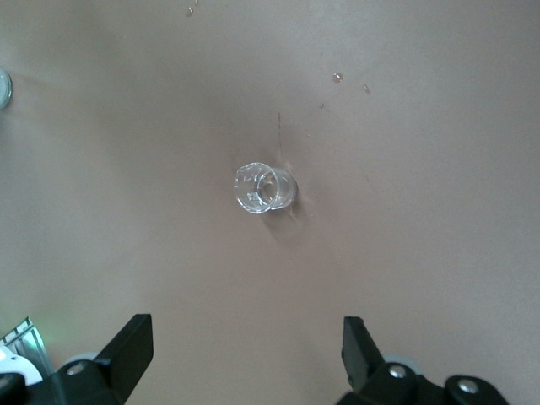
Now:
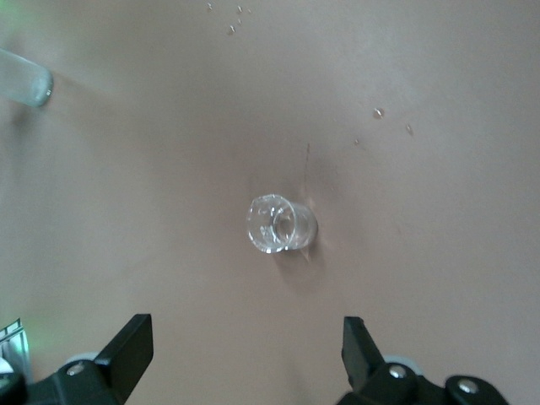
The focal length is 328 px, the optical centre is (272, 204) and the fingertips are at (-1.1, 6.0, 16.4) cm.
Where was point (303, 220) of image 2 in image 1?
[284, 182]
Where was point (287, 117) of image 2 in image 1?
[255, 90]
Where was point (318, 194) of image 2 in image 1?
[294, 157]
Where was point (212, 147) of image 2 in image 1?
[188, 127]
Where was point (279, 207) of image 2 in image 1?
[261, 174]
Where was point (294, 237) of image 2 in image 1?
[278, 198]
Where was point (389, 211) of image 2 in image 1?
[358, 164]
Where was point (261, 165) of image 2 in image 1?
[239, 138]
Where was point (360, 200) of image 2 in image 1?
[332, 157]
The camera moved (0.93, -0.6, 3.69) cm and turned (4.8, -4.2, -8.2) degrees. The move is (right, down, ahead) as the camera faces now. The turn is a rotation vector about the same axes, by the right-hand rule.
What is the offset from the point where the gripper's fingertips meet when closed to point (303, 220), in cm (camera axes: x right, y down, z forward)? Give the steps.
Same point in image 1: (284, 182)
Lens distortion: small
With the camera's turn undone = (284, 182) rotated by (-4.8, 4.2, 8.2) degrees = (309, 213)
Shift in y = 213 - 220 = -7 px, too small to triangulate
Depth ≈ 31.2 cm
Right of the camera = (x - centre x) * depth / focal length = (303 - 272) * 31.2 / 328 = 2.9 cm
Down from the camera = (y - centre y) * depth / focal length = (220 - 204) * 31.2 / 328 = 1.5 cm
From the fingertips = (right, down, depth) - fingertips = (2.9, 1.5, 31.2) - (-1.1, 6.0, 16.4) = (4.0, -4.5, 14.8) cm
Between the fingers? no
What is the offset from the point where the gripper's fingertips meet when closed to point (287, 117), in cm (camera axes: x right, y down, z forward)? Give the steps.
Same point in image 1: (255, 90)
Lens distortion: small
With the camera's turn undone = (255, 90) rotated by (-4.8, 4.2, 8.2) degrees = (293, 120)
Shift in x = 293 - 287 = 6 px, too small to triangulate
Depth ≈ 34.9 cm
Right of the camera = (x - centre x) * depth / focal length = (287 - 272) * 34.9 / 328 = 1.6 cm
Down from the camera = (y - centre y) * depth / focal length = (117 - 204) * 34.9 / 328 = -9.3 cm
From the fingertips = (right, down, depth) - fingertips = (1.6, -9.3, 34.9) - (-1.1, 6.0, 16.4) = (2.7, -15.3, 18.5) cm
Between the fingers? no
